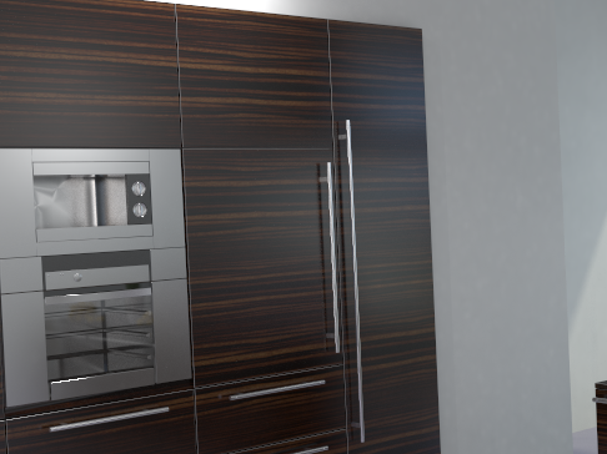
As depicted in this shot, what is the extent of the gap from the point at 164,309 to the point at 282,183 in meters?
0.80

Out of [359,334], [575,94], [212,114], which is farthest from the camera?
[575,94]

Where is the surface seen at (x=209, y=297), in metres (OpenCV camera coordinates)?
(-0.39, 0.30, 4.71)

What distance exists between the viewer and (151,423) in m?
4.54

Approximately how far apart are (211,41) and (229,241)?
850 mm

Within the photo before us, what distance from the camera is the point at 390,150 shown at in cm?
534

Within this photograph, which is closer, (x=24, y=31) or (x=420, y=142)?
(x=24, y=31)

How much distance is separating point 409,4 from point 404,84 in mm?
429

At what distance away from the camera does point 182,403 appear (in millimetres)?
4628

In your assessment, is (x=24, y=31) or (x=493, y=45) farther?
(x=493, y=45)

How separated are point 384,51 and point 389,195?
692 millimetres

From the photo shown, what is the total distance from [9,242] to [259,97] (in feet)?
4.21

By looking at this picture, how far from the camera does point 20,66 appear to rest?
4.24m

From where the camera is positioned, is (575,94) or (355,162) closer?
(355,162)

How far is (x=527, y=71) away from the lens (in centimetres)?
604

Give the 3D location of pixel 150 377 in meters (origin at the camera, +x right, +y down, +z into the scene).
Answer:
(-0.61, 0.61, 4.54)

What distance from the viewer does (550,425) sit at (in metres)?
6.10

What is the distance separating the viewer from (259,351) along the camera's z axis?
4.86 metres

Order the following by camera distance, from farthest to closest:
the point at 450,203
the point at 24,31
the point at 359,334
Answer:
the point at 450,203 > the point at 359,334 > the point at 24,31

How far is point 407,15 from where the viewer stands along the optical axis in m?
5.51

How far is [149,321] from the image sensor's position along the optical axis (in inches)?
179

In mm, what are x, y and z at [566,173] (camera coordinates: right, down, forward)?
(1820, -368, 7548)

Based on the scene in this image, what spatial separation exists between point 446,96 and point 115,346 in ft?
7.29
